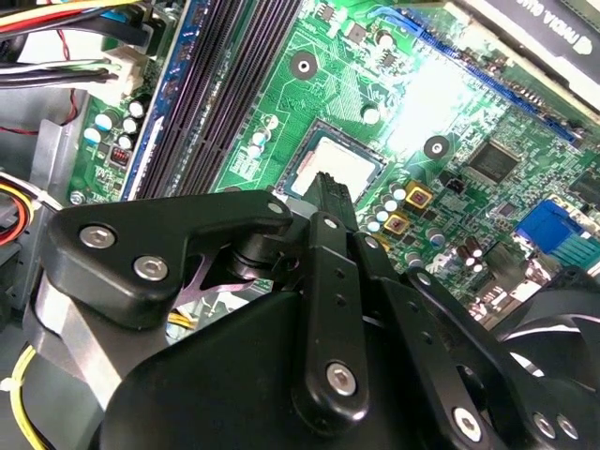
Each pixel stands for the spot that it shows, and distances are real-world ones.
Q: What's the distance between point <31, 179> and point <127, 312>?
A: 0.182 metres.
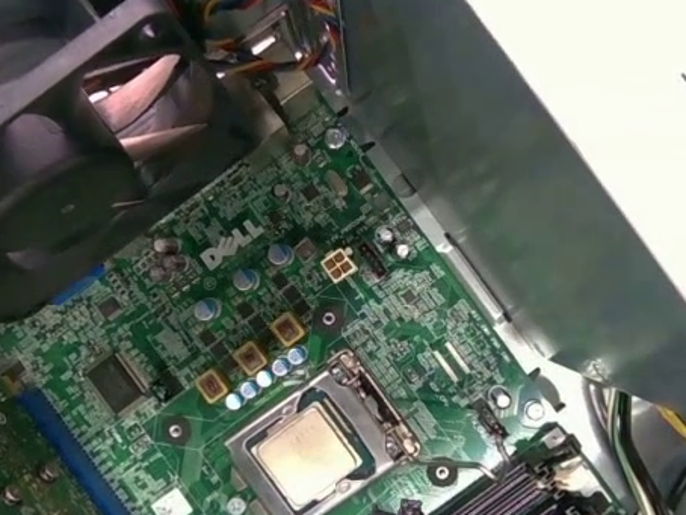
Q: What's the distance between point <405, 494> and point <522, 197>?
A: 0.148 metres.
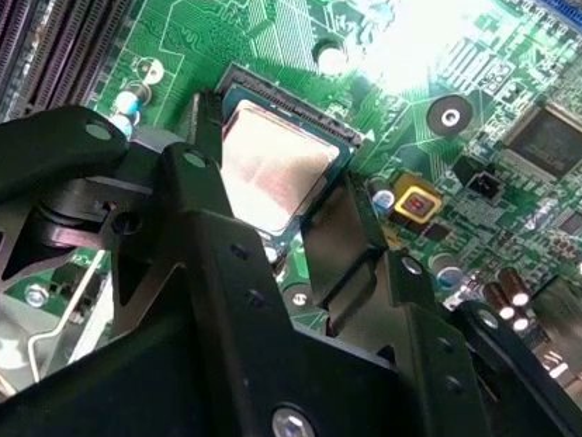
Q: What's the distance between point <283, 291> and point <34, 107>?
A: 0.096 metres.
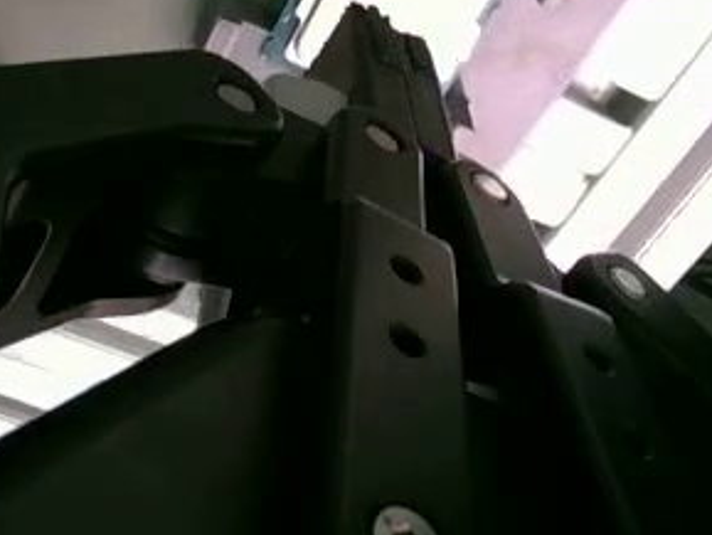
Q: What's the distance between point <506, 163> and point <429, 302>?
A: 0.139 metres.
